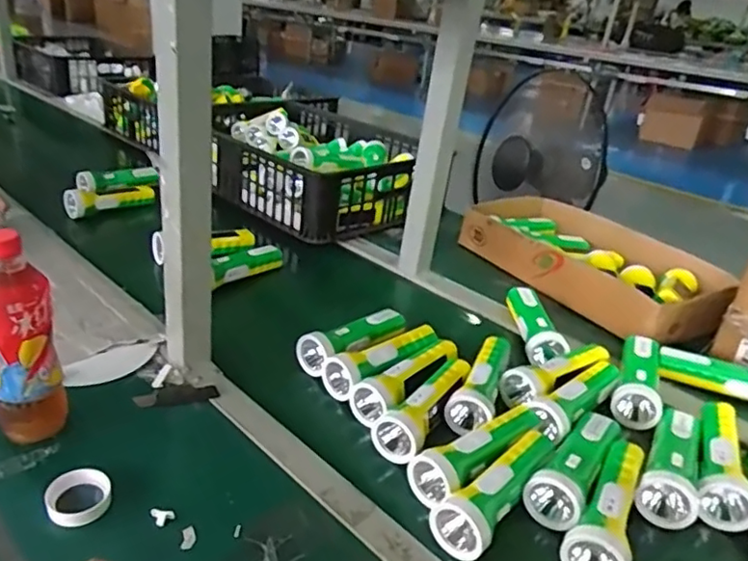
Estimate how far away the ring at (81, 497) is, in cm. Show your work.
Edges: (43, 497), (112, 497)
Physical size ≈ 6.2 cm
Apparent size = 112 - 43 = 69 px
Focal length ≈ 600 px
Depth = focal length · physical size / apparent size = 600 · 6.2 / 69 = 53.9 cm
